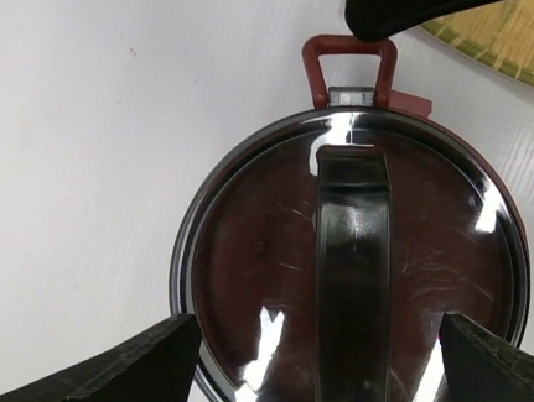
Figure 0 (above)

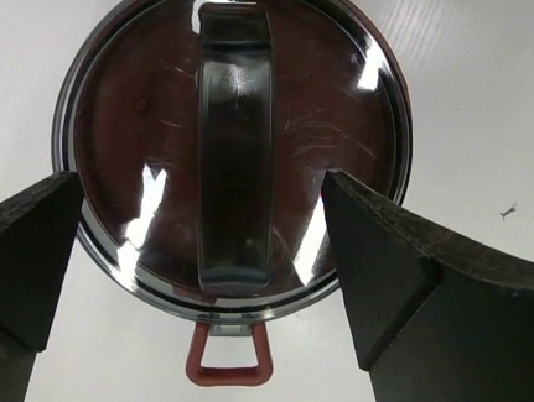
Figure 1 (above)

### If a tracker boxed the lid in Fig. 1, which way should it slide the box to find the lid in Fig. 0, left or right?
right

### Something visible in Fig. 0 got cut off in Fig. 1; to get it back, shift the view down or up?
up

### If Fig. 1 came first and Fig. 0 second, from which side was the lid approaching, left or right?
left

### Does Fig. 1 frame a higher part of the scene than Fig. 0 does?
no

